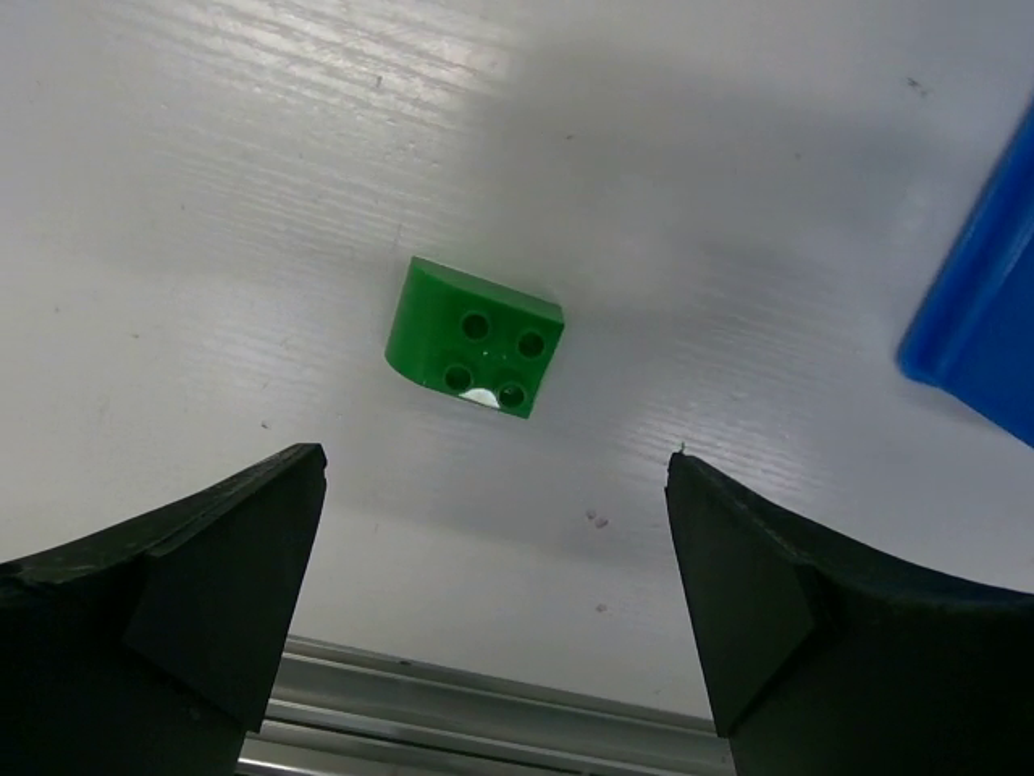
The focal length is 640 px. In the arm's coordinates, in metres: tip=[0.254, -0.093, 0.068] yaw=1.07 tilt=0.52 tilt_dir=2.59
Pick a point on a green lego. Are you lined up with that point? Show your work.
Green lego: at (472, 338)
Spot straight below the gripper: (492, 403)
Offset right in the picture: about -0.005 m
Offset up in the picture: about 0.020 m
Picture right, in the arm's axes = (cos(yaw), sin(yaw)) = (cos(1.07), sin(1.07)) = (0.480, 0.877)
Picture up, in the arm's axes = (-sin(yaw), cos(yaw)) = (-0.877, 0.480)
Move = offset right * picture right + offset up * picture up = -0.005 * (0.480, 0.877) + 0.020 * (-0.877, 0.480) = (-0.020, 0.005) m
Goal = tip + move = (0.254, -0.093) + (-0.020, 0.005) = (0.234, -0.088) m
Distance to move = sqrt((-0.020)^2 + 0.005^2) = 0.021 m
Lined up (within 0.02 m)? 0.021 >= 0.02, so no
